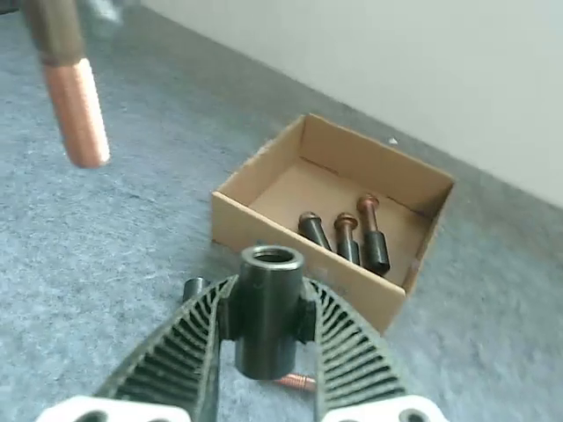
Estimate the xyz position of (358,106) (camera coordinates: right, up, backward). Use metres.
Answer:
(0.086, 0.135, -0.512)

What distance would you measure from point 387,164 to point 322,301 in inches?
11.08

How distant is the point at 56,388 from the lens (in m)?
0.226

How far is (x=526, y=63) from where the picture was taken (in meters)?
0.381

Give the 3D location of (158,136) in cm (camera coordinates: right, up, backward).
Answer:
(-13.8, 7.8, -41.2)

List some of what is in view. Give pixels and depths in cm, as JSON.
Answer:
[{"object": "loose bolt", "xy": [296, 381], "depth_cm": 24.4}, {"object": "box", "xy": [255, 181], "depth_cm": 34.6}]

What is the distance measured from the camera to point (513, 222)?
0.397m

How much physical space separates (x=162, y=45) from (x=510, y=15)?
1.442 feet

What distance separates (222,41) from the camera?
59.0 centimetres

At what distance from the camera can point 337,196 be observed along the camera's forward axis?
0.383 metres

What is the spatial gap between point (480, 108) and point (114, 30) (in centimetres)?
51.0

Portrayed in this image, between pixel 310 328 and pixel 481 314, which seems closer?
pixel 310 328

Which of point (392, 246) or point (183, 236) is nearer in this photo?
point (183, 236)

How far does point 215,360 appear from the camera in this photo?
0.296 feet

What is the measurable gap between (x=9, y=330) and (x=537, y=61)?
478 mm

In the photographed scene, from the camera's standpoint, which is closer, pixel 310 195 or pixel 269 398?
pixel 269 398

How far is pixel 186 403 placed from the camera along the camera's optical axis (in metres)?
0.075

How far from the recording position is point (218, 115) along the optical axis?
45.9cm
